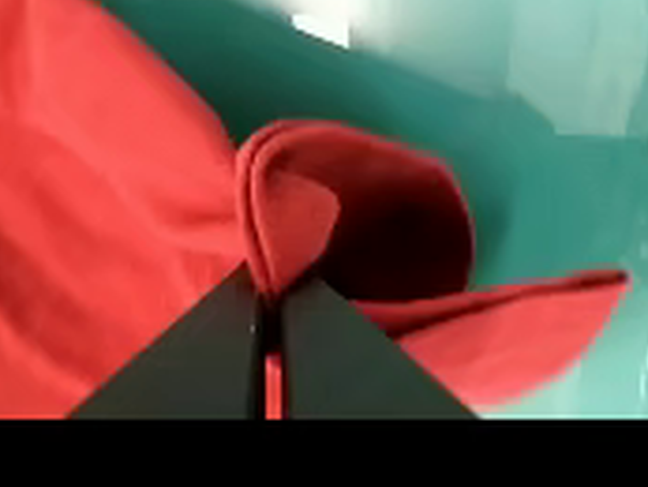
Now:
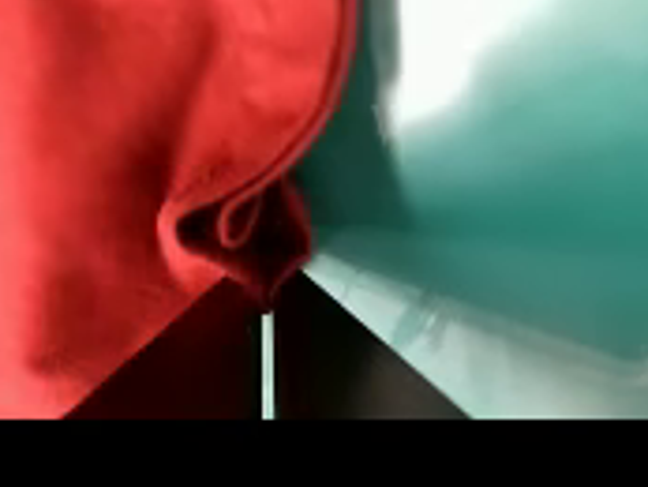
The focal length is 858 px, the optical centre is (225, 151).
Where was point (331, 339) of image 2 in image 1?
on the gripper
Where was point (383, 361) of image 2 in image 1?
on the gripper
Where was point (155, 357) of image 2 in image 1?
on the gripper
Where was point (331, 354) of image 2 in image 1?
on the gripper
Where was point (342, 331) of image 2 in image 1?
on the gripper
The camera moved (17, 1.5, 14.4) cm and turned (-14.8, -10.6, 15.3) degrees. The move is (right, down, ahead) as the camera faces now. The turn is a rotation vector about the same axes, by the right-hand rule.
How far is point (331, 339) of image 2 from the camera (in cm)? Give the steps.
In image 1: it moves with the camera, so can't triangulate
Depth ≈ 12.5 cm
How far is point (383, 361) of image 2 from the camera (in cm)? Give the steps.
In image 1: it moves with the camera, so can't triangulate
Depth ≈ 11.8 cm
